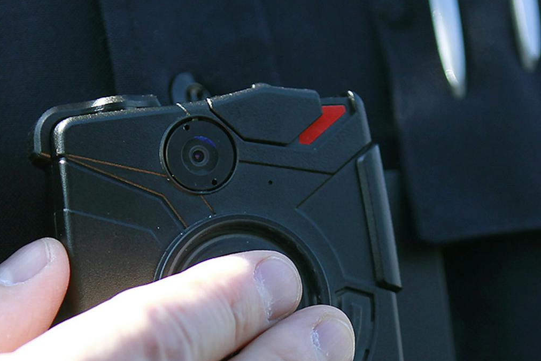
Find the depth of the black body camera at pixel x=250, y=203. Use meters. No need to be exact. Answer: ~0.25 meters.
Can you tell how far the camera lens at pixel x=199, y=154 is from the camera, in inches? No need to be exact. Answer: ~10 inches.
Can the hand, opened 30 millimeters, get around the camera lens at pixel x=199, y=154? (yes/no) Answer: Yes.
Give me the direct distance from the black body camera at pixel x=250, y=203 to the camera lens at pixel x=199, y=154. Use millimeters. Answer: ~15 millimeters.
